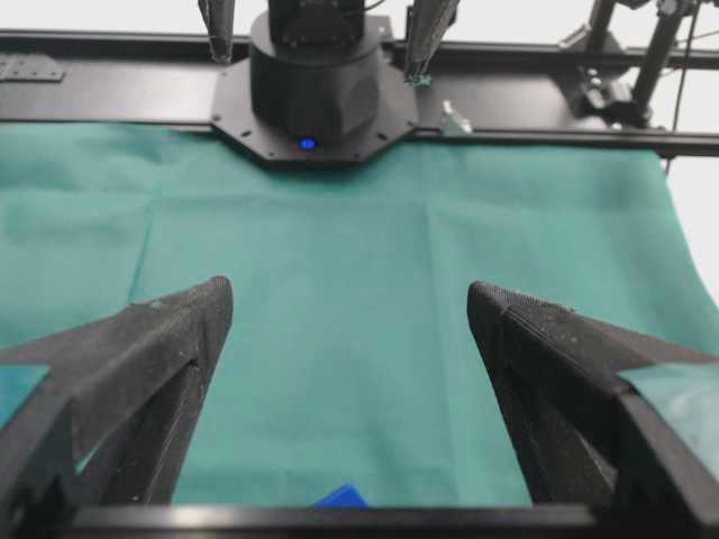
How much distance separates the camera from the spot at pixel [553, 365]? (Unit: centimetres) No need to be exact.
11 cm
What is the depth value of the block near [343, 494]? (Unit: centimetres) No need to be exact.
44 cm
Now determine: the spot at pixel [560, 36] or the spot at pixel [292, 193], which is farther from the camera?
The spot at pixel [560, 36]
From the camera, how far is the spot at pixel [551, 200]? (Unit: centimetres) No need to be exact.
64 cm
At what distance from the camera does the spot at pixel [229, 124] appear? (Unit: centimetres) No need to be exact.
66 cm
What depth would a depth sensor at the camera report for the spot at pixel [100, 262]? (Unit: centimetres) No need to be exact.
57 cm
Need depth of the spot at pixel [503, 376] from the camera. (Unit: centimetres) No need to be exact.
14 cm
